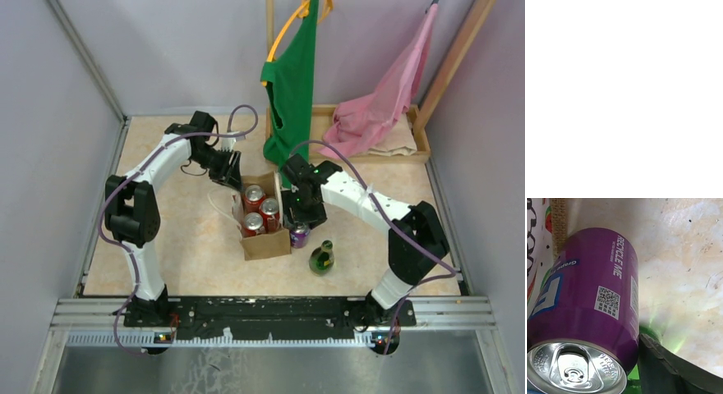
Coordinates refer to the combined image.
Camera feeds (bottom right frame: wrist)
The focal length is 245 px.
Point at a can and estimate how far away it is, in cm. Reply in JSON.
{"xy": [585, 301], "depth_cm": 11.9}
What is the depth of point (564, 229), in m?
0.19
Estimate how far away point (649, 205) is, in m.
0.18
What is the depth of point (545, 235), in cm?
18.5
